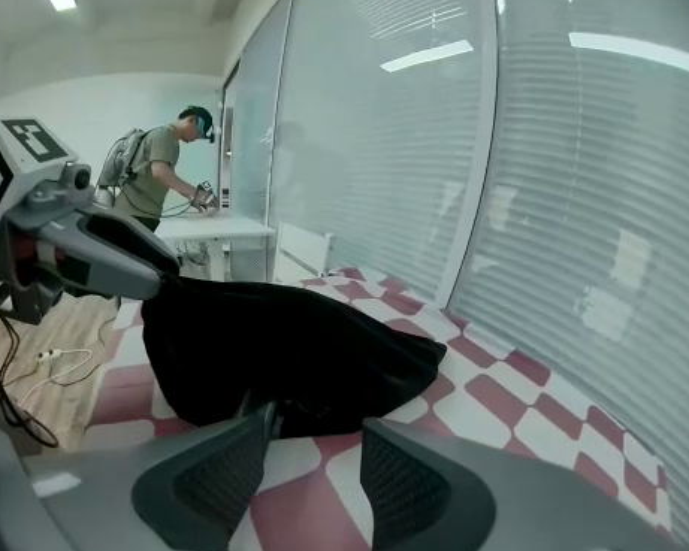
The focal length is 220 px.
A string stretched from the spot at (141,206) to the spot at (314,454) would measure 149.9 centimeters.
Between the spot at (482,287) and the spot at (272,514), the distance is 50.1 centimeters.
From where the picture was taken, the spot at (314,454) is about 15.1 centimeters away.
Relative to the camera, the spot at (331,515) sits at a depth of 10.5 centimeters.
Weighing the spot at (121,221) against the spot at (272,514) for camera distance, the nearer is the spot at (272,514).
